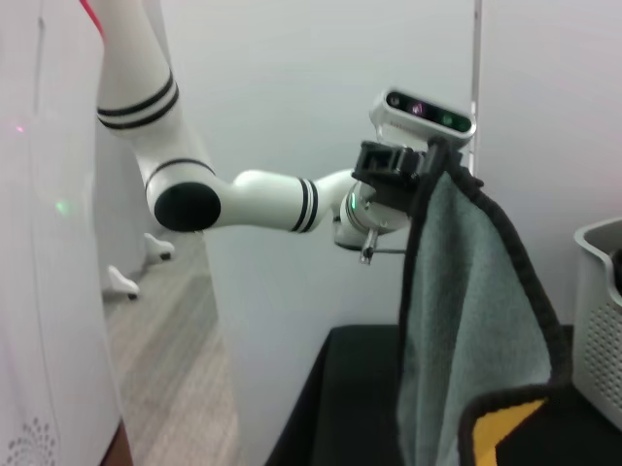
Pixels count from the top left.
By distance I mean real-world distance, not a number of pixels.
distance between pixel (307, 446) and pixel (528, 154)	52 centimetres
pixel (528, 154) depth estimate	74 centimetres
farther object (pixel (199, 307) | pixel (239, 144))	Pixel (199, 307)
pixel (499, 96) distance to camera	71 centimetres
